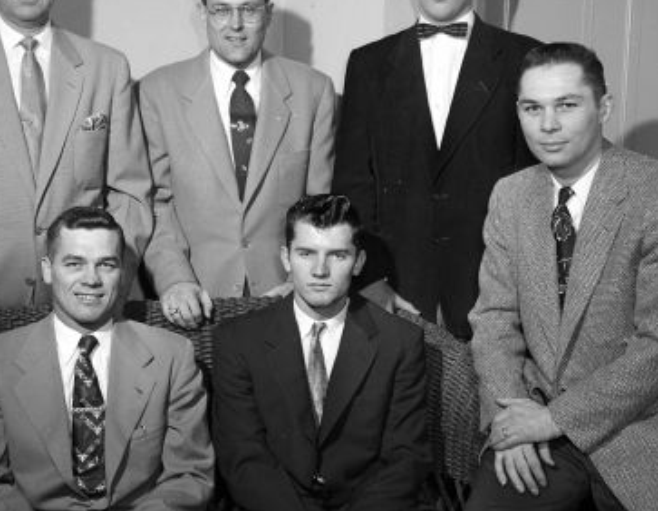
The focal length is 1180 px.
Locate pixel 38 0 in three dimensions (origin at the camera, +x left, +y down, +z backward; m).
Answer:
(0.83, -0.73, -3.35)

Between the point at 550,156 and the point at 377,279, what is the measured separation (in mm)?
1005

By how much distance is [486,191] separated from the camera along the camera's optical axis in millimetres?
3517

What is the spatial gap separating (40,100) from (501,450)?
1.63 metres

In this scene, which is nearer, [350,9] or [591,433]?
[591,433]

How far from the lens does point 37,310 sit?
3059mm

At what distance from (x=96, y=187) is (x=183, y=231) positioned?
33 centimetres

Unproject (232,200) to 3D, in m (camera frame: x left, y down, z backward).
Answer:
(0.29, -0.17, -3.60)

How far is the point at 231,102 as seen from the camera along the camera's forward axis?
365 cm

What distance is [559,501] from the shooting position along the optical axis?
2.83 m

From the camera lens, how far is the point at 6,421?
9.20ft

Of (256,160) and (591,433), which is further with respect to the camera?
(256,160)

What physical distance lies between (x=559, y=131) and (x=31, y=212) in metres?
1.48

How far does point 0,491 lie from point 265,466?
63 centimetres

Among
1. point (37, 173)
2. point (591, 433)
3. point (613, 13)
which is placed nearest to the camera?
point (591, 433)

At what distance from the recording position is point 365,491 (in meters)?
2.91

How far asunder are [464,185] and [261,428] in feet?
3.35

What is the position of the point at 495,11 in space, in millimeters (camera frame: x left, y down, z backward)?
(-604, -884, -4259)

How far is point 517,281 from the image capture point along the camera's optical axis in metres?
3.01

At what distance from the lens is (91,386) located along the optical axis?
286cm

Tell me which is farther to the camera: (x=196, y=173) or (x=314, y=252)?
(x=196, y=173)

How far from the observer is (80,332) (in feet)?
9.53

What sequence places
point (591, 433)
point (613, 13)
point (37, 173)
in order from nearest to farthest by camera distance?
point (591, 433)
point (37, 173)
point (613, 13)
